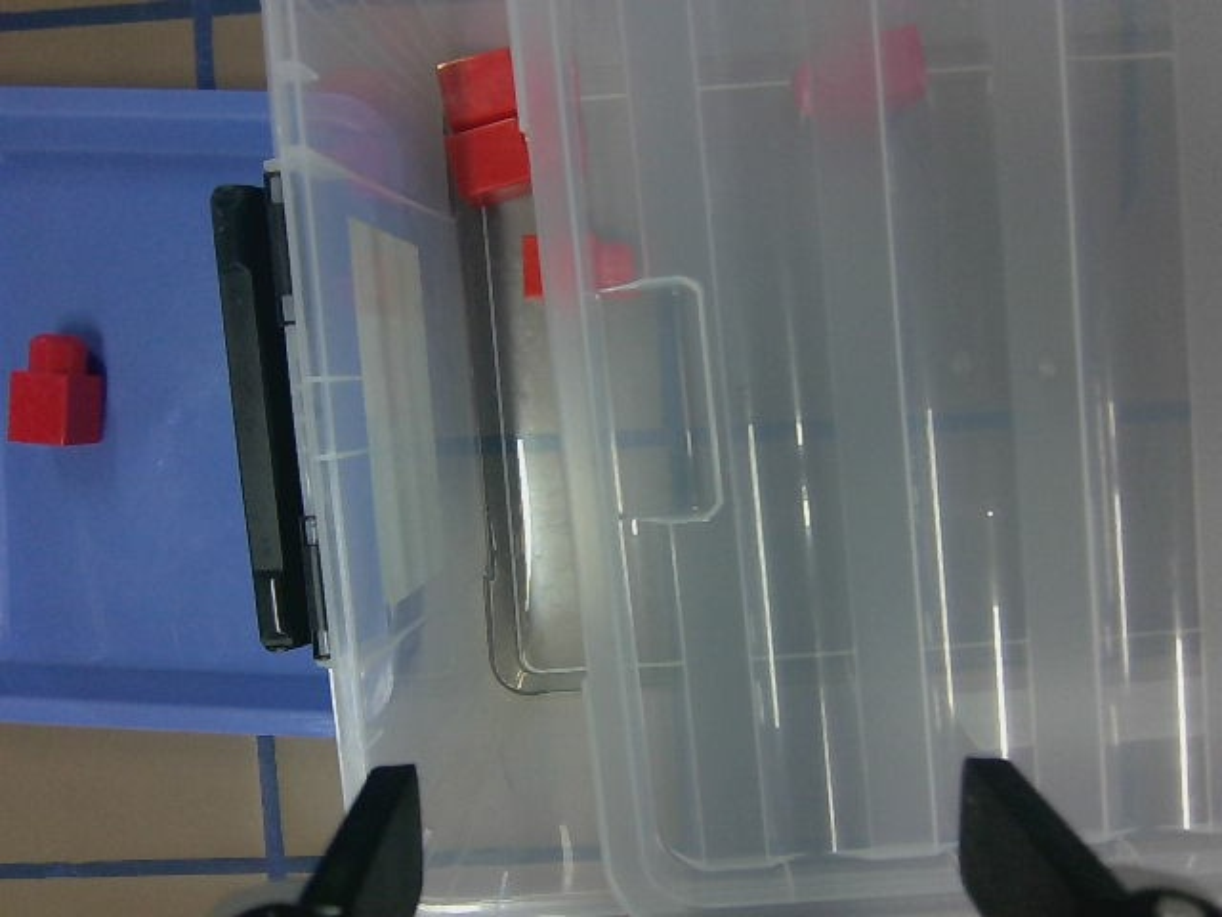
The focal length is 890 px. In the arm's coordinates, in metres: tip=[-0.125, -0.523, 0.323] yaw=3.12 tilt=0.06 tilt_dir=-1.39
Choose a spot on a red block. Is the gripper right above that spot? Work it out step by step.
Red block: pixel (52, 396)
Going straight down, the gripper lands at: (651, 535)
Error right in the picture ≈ -0.306 m
Error up in the picture ≈ 0.080 m
Picture right, in the arm's axes = (cos(yaw), sin(yaw)) = (cos(3.12), sin(3.12)) = (-1.000, 0.022)
Picture up, in the arm's axes = (-sin(yaw), cos(yaw)) = (-0.022, -1.000)
Move = error right * picture right + error up * picture up = -0.306 * (-1.000, 0.022) + 0.080 * (-0.022, -1.000) = (0.304, -0.087) m
Goal = tip + move = (-0.125, -0.523) + (0.304, -0.087) = (0.179, -0.610) m
Length of the move = sqrt(0.304^2 + (-0.087)^2) = 0.316 m
Lined up (within 0.02 m)? 0.316 >= 0.02, so no
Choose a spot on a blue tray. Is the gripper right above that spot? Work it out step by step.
Blue tray: pixel (125, 568)
Going straight down, the gripper lands at: (651, 535)
Error right in the picture ≈ -0.294 m
Error up in the picture ≈ -0.015 m
Picture right, in the arm's axes = (cos(yaw), sin(yaw)) = (cos(3.12), sin(3.12)) = (-1.000, 0.022)
Picture up, in the arm's axes = (-sin(yaw), cos(yaw)) = (-0.022, -1.000)
Move = error right * picture right + error up * picture up = -0.294 * (-1.000, 0.022) + (-0.015) * (-0.022, -1.000) = (0.294, 0.009) m
Goal = tip + move = (-0.125, -0.523) + (0.294, 0.009) = (0.169, -0.514) m
Length of the move = sqrt(0.294^2 + 0.009^2) = 0.294 m
Lined up (within 0.02 m)? 0.294 >= 0.02, so no
